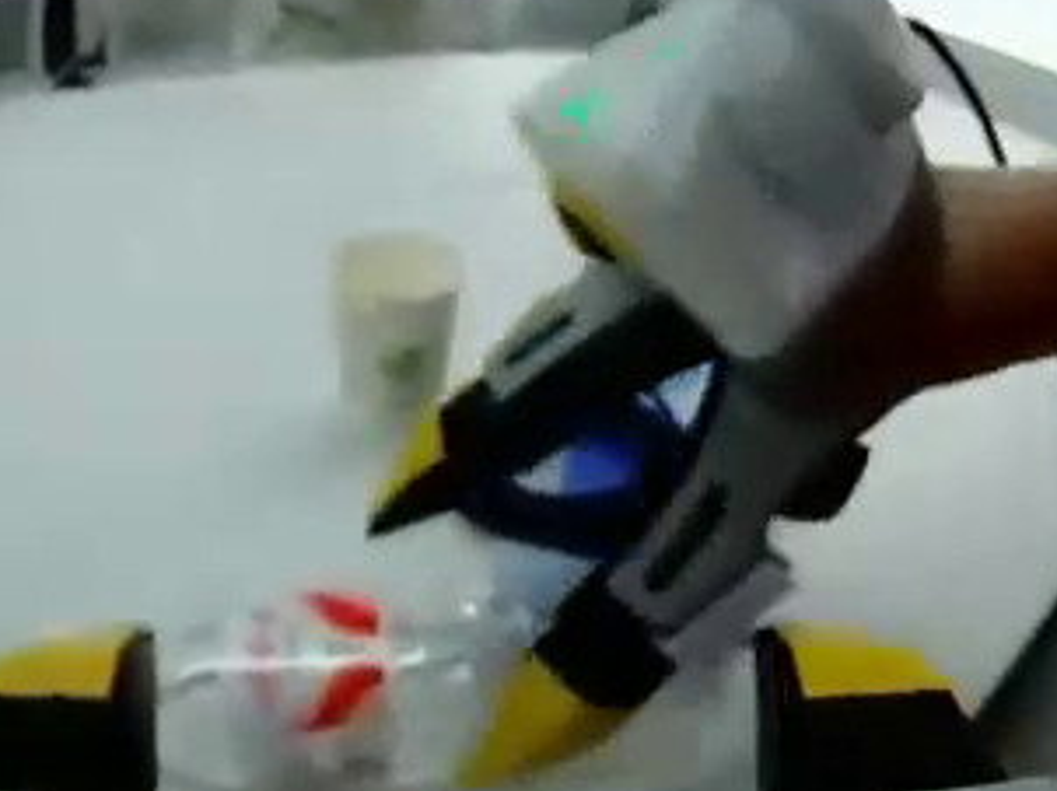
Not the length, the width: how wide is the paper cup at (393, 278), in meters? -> About 0.051 meters across.
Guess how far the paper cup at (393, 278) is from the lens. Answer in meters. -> Roughly 0.347 meters.
